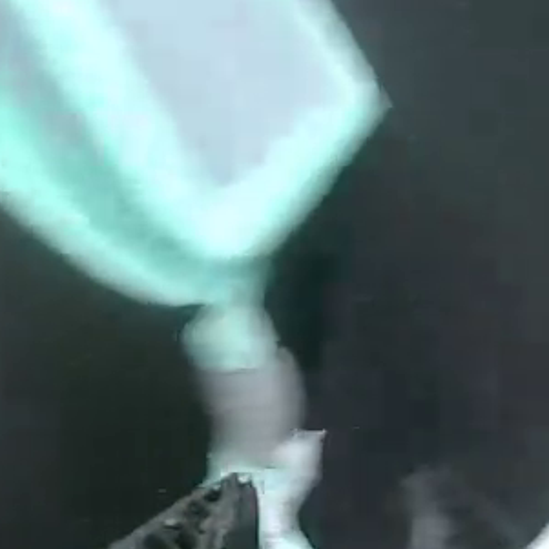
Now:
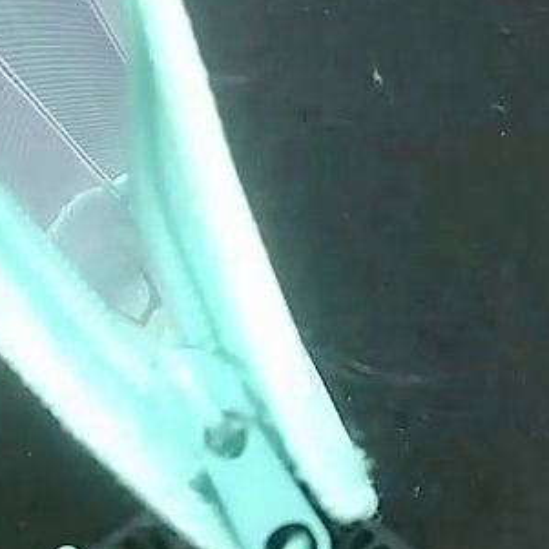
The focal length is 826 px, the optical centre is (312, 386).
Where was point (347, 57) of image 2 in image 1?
out of view
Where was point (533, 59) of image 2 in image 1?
out of view
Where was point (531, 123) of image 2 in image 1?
out of view
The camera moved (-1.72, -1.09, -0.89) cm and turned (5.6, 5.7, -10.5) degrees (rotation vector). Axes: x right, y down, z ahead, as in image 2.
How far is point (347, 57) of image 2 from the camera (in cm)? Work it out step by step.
Match in image 1: out of view, so can't triangulate
Depth by eye ≈ 35.5 cm
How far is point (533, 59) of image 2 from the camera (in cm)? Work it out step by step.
Match in image 1: out of view, so can't triangulate
Depth by eye ≈ 39.0 cm
